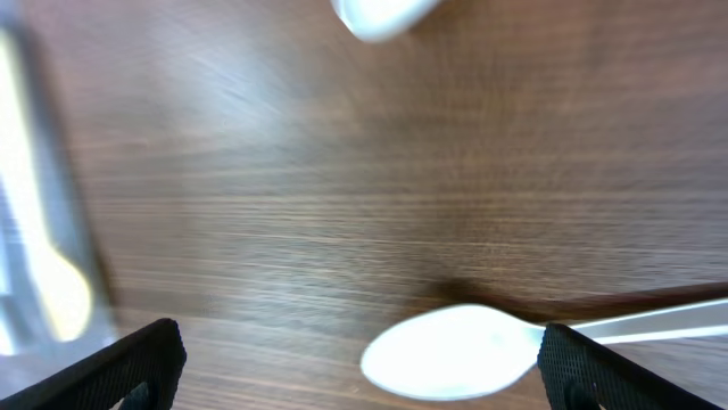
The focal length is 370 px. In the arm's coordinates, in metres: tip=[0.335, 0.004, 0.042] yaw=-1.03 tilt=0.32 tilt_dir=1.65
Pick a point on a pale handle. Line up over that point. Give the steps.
Pale handle: at (698, 319)
Spot straight below the gripper: (399, 258)
Offset right in the picture: about 0.096 m
Offset up in the picture: about -0.007 m
Picture right, in the arm's axes = (cos(yaw), sin(yaw)) = (cos(-1.03), sin(-1.03)) = (0.515, -0.857)
Picture up, in the arm's axes = (-sin(yaw), cos(yaw)) = (0.857, 0.515)
Move = offset right * picture right + offset up * picture up = 0.096 * (0.515, -0.857) + (-0.007) * (0.857, 0.515) = (0.043, -0.086) m
Goal = tip + move = (0.335, 0.004) + (0.043, -0.086) = (0.378, -0.082) m
Length of the move = sqrt(0.043^2 + (-0.086)^2) = 0.096 m
Lined up already (within 0.02 m)? 0.096 >= 0.02, so no
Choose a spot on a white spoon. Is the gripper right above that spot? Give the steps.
White spoon: at (458, 352)
Spot straight below the gripper: (399, 258)
Offset right in the picture: about 0.025 m
Offset up in the picture: about -0.032 m
Picture right, in the arm's axes = (cos(yaw), sin(yaw)) = (cos(-1.03), sin(-1.03)) = (0.515, -0.857)
Picture up, in the arm's axes = (-sin(yaw), cos(yaw)) = (0.857, 0.515)
Move = offset right * picture right + offset up * picture up = 0.025 * (0.515, -0.857) + (-0.032) * (0.857, 0.515) = (-0.015, -0.038) m
Goal = tip + move = (0.335, 0.004) + (-0.015, -0.038) = (0.320, -0.034) m
Length of the move = sqrt((-0.015)^2 + (-0.038)^2) = 0.041 m
Lined up (within 0.02 m)? 0.041 >= 0.02, so no
